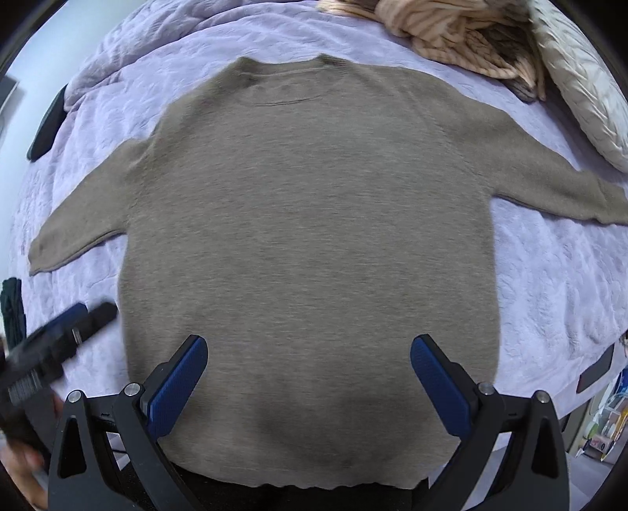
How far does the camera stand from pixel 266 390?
199 millimetres

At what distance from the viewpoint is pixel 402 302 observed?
20.1 cm

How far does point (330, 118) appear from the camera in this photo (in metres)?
0.226

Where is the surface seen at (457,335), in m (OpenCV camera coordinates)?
(0.140, 0.064, 0.190)

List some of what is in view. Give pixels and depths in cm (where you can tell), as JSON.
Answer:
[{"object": "taupe knit sweater", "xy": [309, 244], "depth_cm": 21.4}, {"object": "lilac bedspread", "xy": [550, 267]}, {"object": "quilted cream pillow", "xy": [585, 82]}]

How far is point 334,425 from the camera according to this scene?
18.5cm

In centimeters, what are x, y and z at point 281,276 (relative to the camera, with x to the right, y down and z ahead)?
(-2.4, 0.8, 21.5)

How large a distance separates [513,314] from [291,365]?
23.7 cm

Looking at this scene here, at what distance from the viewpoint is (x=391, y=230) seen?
207mm

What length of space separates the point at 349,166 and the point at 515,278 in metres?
0.214

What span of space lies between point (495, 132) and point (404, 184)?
0.596 feet

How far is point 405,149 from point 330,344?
8.05 inches

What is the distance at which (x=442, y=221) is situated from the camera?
0.203 meters

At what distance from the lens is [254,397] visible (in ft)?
0.652

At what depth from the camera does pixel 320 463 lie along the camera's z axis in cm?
18.6

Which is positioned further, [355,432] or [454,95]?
[454,95]

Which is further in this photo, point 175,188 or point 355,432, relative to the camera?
point 175,188
